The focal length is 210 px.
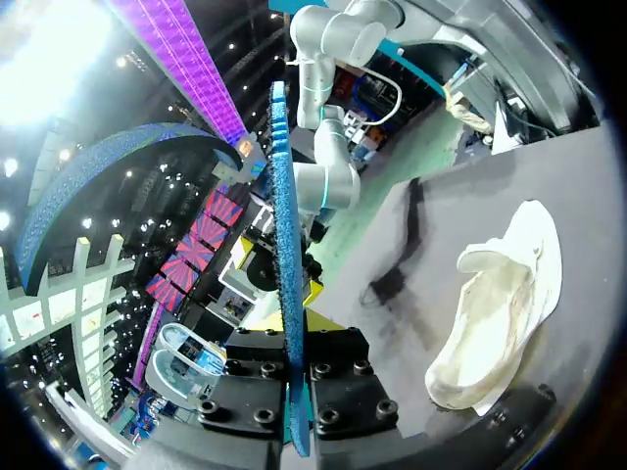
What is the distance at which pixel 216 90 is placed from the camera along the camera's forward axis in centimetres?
369.8

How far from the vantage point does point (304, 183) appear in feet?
1.41

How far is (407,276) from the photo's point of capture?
45.9 cm

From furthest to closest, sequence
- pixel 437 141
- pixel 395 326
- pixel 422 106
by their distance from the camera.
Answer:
pixel 422 106, pixel 437 141, pixel 395 326

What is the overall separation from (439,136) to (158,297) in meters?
8.50

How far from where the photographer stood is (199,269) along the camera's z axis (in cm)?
618.8

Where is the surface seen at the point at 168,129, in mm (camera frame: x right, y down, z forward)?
(-3163, -2409, 3544)

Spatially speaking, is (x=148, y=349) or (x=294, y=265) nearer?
(x=294, y=265)

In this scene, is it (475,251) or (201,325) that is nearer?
(475,251)

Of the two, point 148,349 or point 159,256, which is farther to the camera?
point 159,256

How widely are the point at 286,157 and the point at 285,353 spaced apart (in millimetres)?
76

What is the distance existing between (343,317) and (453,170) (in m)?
0.57

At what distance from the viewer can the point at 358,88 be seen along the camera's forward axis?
4.10m

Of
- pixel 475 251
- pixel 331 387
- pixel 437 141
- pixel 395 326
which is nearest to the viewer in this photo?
pixel 331 387

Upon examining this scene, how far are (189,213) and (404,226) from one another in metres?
7.17

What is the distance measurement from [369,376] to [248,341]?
4.9 centimetres

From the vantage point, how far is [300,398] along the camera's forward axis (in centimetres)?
7.3

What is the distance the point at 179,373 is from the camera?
363.5 cm

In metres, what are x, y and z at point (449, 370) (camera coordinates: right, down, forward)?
(0.142, 0.136, 0.136)

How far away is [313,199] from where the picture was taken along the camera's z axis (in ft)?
1.43

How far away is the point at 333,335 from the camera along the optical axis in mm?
79

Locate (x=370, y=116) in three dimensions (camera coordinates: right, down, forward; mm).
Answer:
(1641, -3032, 4511)

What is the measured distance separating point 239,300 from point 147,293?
137.78 inches
